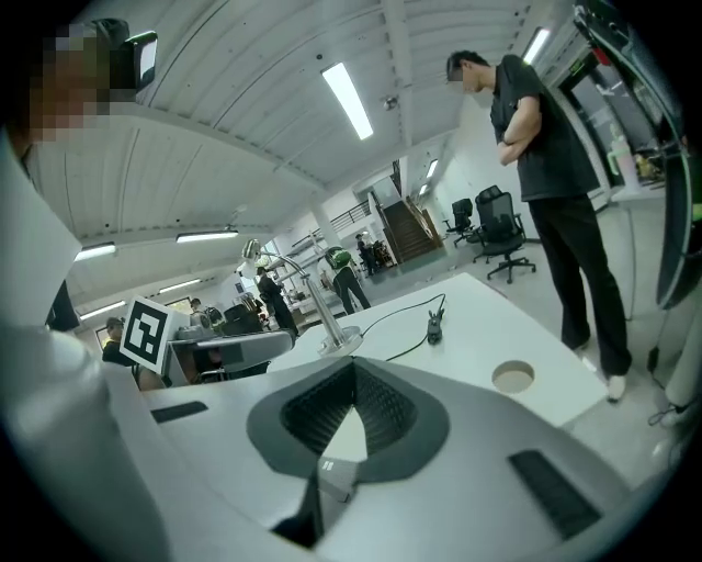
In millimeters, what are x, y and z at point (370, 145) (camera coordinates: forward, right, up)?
(2497, 287, 2344)

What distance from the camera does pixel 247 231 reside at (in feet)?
10.667

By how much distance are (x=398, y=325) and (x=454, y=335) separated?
18.1 cm

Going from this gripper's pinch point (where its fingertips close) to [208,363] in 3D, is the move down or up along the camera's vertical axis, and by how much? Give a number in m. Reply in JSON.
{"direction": "down", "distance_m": 0.025}

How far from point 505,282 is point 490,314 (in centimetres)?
198.3

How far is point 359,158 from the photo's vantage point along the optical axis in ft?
9.173

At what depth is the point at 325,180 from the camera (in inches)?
122.46

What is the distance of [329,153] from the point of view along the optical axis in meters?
2.320

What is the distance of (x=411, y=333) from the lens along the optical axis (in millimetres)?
391

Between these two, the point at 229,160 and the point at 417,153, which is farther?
the point at 417,153

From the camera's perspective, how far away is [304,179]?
2.469 metres

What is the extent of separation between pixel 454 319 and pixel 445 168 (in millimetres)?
4956

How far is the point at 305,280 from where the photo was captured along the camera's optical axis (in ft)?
1.493

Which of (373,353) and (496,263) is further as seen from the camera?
(496,263)

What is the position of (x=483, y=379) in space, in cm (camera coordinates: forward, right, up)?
(17.6, 18.2, -14.5)

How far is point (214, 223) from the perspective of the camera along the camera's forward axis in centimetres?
249.2

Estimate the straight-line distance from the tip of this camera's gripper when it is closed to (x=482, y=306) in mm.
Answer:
379

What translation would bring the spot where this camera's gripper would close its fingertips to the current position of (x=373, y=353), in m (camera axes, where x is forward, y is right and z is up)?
(0.272, 0.054, -0.133)

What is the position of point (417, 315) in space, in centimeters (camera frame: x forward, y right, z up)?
(46.1, 18.5, -11.3)

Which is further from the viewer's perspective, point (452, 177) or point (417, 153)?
point (452, 177)

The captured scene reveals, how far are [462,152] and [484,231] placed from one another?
6.775 feet

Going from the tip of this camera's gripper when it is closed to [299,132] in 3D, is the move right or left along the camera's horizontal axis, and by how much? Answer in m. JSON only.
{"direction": "left", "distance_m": 0.682}

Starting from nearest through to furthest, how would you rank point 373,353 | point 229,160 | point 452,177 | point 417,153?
point 373,353, point 229,160, point 417,153, point 452,177

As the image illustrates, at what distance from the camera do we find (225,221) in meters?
2.651

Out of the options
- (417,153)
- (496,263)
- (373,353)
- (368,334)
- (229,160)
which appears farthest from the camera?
(417,153)

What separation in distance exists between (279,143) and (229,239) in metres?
2.684

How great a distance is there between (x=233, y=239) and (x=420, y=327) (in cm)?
438.4
